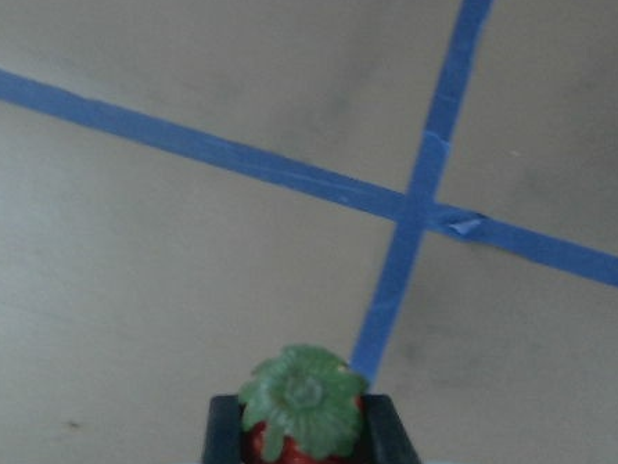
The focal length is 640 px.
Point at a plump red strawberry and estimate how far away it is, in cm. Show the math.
Location: (302, 416)
Edges: (242, 422), (363, 425)
Size in the image = sqrt((363 - 242)**2 + (425 - 422)**2) = 121 px
Actual size ~ 2.7 cm
Depth = focal length * actual size / size in the image = 640 * 2.7 / 121 = 14.3 cm
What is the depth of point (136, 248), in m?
0.230
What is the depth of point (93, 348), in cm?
23.5
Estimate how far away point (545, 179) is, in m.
0.220
